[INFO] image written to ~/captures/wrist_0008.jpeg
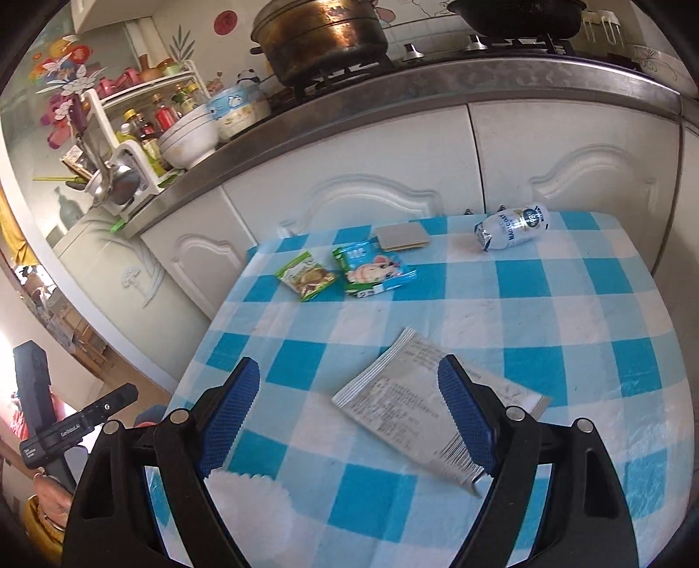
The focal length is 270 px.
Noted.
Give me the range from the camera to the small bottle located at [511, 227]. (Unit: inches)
9.8in
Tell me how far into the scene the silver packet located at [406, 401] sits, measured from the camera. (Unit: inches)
7.4in
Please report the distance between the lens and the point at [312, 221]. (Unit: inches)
17.1in
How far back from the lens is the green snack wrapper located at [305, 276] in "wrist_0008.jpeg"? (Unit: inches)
13.0in
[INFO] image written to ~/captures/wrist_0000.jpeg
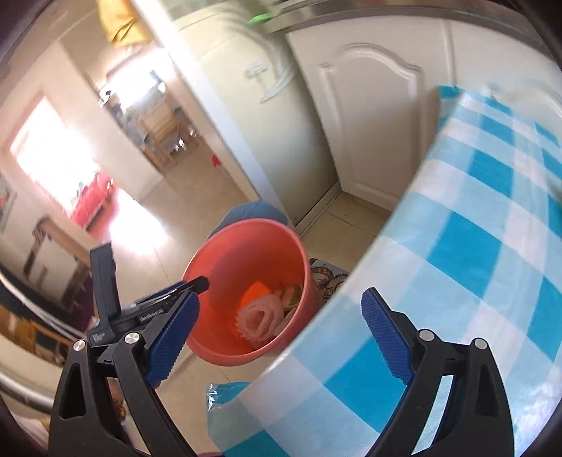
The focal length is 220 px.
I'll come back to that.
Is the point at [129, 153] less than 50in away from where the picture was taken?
no
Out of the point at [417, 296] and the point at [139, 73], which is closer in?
the point at [417, 296]
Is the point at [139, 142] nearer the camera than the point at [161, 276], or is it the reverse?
the point at [161, 276]
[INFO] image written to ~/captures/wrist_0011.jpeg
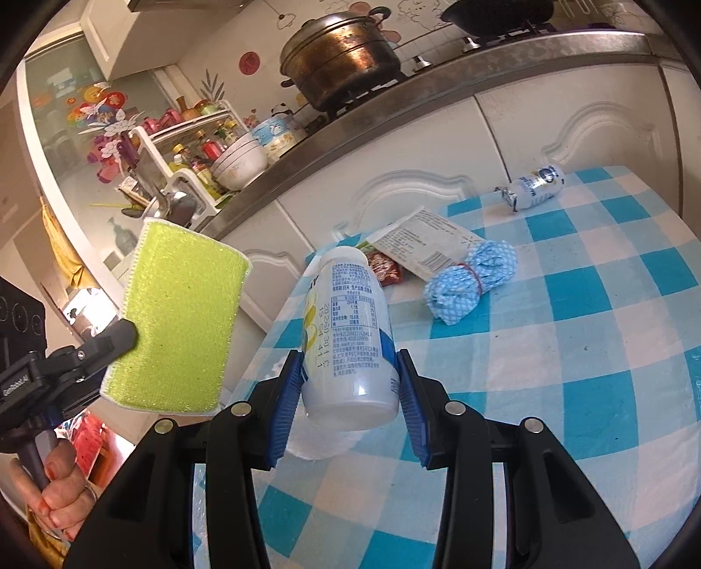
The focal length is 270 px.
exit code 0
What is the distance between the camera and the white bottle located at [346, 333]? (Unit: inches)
4.1in
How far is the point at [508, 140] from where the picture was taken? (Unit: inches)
12.2in
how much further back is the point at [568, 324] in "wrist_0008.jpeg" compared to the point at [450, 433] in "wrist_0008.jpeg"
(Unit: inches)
1.2in
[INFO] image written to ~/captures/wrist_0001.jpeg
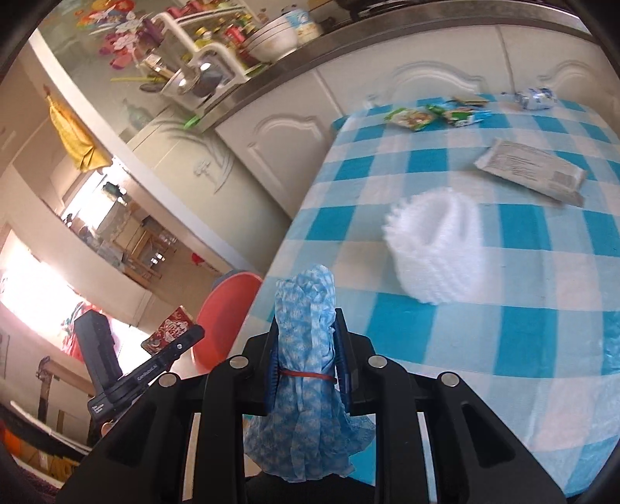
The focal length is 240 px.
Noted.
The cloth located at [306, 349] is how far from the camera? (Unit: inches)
3.6in
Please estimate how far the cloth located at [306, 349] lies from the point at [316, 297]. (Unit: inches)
1.1in
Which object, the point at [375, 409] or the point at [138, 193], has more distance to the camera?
the point at [138, 193]
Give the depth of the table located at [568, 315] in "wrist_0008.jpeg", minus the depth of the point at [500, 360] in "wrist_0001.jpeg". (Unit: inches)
2.7in
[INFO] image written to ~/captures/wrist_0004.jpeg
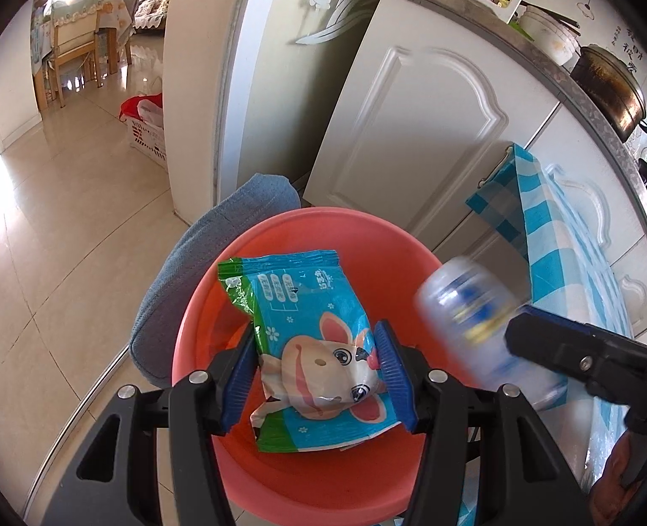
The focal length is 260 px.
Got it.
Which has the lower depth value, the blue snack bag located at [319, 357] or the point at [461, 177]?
the blue snack bag located at [319, 357]
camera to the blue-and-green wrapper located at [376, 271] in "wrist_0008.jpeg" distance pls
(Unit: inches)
11.8in
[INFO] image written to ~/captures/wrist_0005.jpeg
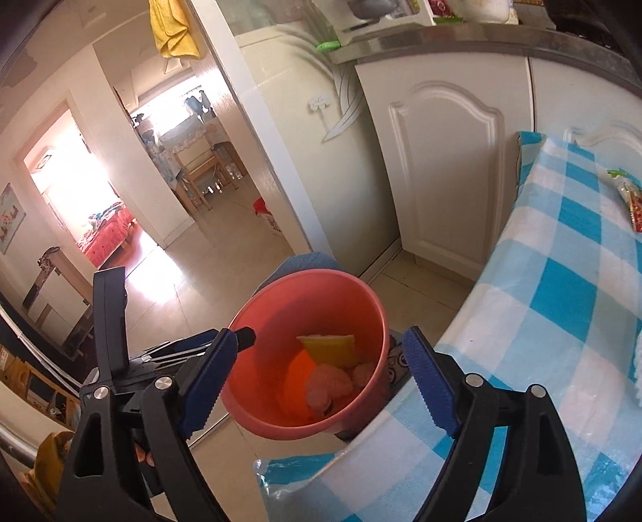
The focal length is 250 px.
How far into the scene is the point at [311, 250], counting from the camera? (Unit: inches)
27.4in
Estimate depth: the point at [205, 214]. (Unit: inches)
87.2in
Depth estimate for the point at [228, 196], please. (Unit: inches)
89.3in
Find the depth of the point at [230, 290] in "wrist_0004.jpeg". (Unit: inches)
4.9in
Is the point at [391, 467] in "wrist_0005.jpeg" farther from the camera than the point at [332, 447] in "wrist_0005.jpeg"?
no
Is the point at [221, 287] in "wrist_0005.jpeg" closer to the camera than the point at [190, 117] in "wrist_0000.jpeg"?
no
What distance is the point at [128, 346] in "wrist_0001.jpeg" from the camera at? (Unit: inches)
73.0in
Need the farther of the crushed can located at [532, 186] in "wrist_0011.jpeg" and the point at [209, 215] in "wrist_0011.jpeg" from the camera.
the point at [209, 215] in "wrist_0011.jpeg"
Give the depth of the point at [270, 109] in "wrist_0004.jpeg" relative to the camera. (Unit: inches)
18.7in
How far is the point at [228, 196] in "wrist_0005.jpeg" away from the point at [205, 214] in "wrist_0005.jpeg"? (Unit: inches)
11.5in
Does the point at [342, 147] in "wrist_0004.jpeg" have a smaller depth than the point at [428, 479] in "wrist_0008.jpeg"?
no
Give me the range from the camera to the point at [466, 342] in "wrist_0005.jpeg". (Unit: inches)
5.1in
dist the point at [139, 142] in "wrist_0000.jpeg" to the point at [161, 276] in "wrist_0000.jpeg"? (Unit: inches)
65.1in
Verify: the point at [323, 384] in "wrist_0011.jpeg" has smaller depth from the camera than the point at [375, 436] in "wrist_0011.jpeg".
yes
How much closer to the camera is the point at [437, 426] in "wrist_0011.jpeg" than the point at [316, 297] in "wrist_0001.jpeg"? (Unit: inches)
1.6in
